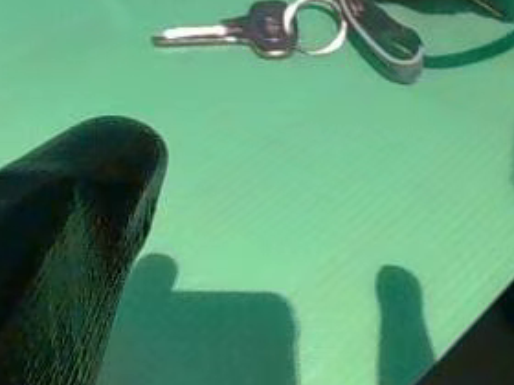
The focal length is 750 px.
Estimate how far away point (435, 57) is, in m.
0.276
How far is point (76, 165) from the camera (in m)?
0.081
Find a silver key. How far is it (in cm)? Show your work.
Position in the image: (261, 28)
Opposite edges: (171, 29), (285, 29)
Size in pixels = 285 − 171 = 114 px
Actual size ≈ 4.0 cm
Distance from the camera = focal length × actual size / size in pixels = 750 × 4.0 / 114 = 26.3 cm
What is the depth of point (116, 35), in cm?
26.0
